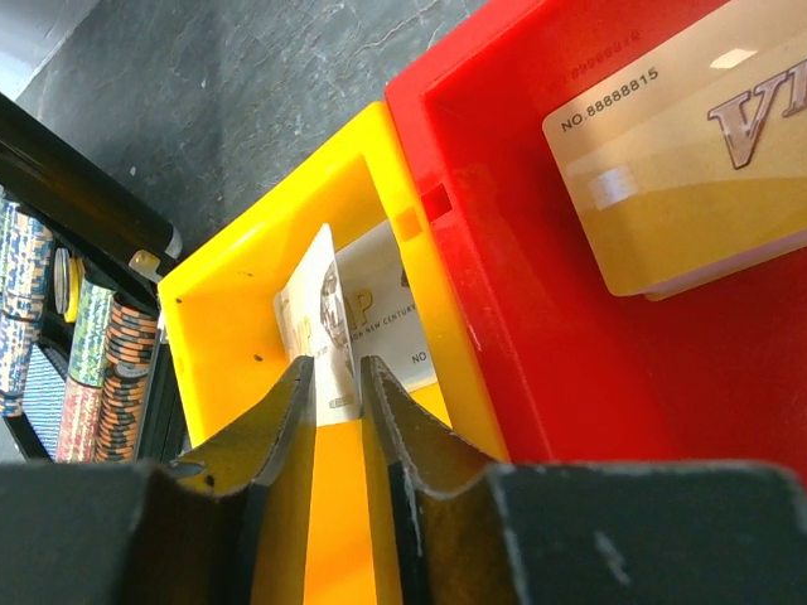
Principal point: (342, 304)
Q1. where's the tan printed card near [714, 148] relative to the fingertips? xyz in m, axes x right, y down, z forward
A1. (0.086, -0.053, -0.027)

